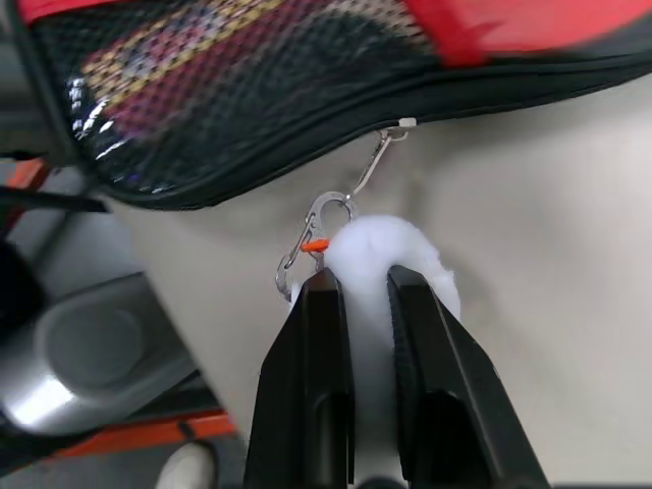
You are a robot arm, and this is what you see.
Could you estimate how far the spot at (284, 364) is from the camera?
Answer: about 66 millimetres
Pick the nearer of the spot at (110, 421) and the spot at (358, 332).
Answer: the spot at (358, 332)
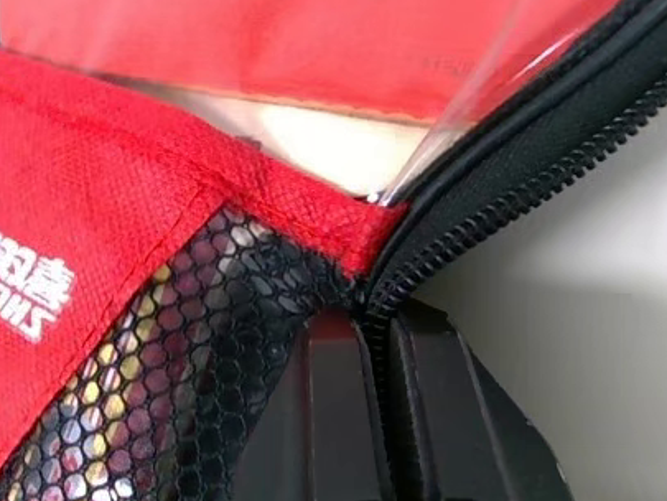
Could you estimate how far the spot at (201, 188) is from the camera?
Answer: about 105 millimetres
Pick the nearer of the spot at (542, 195) and the spot at (89, 500).
Answer: the spot at (542, 195)
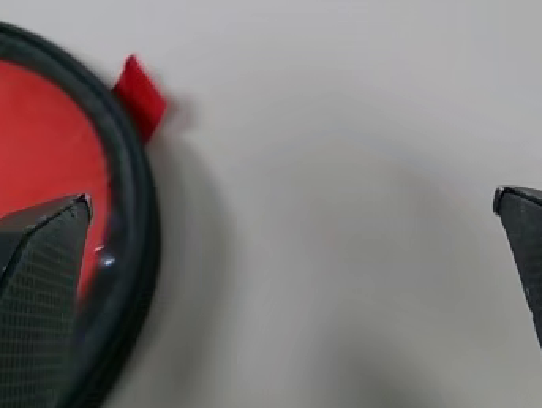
Could you estimate how far the spot at (259, 288) is from the camera?
Answer: about 180 millimetres
Pick the nearer of the spot at (146, 71) and the spot at (122, 192).
Answer: the spot at (122, 192)
